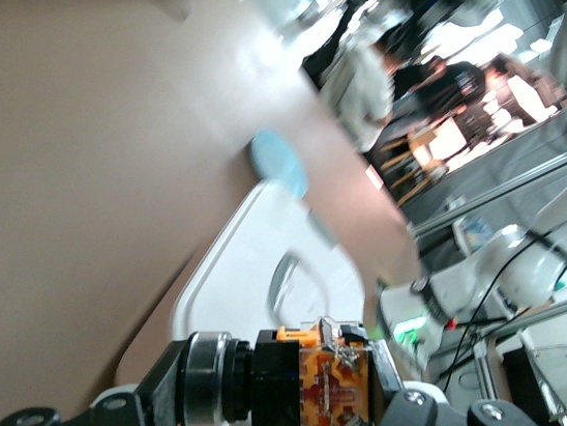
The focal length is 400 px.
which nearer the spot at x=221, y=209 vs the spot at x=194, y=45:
The spot at x=221, y=209
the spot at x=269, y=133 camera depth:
967 millimetres
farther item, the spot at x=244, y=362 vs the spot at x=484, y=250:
The spot at x=484, y=250
